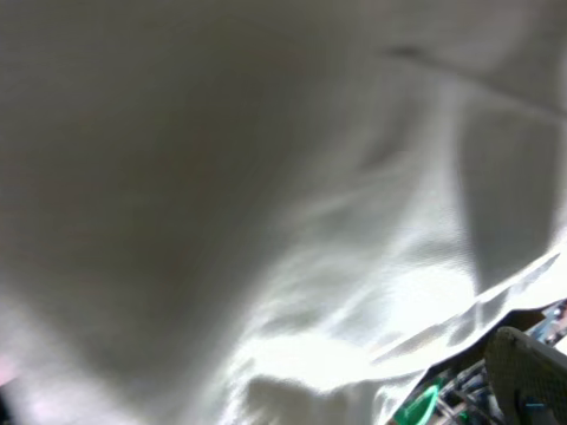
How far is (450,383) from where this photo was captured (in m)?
0.41

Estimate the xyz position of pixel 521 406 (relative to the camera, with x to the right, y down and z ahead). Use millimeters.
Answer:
(51, 42, 79)

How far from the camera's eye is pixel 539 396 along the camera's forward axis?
0.235ft

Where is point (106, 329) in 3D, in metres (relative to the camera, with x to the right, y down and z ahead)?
(-0.040, 0.027, 0.089)

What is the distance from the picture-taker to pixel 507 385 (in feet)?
0.27

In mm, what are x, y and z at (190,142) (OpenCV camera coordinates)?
(-18, -14, 76)

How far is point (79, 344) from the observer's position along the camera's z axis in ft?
0.29

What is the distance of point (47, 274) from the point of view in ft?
0.25

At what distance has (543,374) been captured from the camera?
7.1 centimetres

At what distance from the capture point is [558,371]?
2.64 inches

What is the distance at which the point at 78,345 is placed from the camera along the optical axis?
0.09 m

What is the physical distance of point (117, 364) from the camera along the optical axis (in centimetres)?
9.3
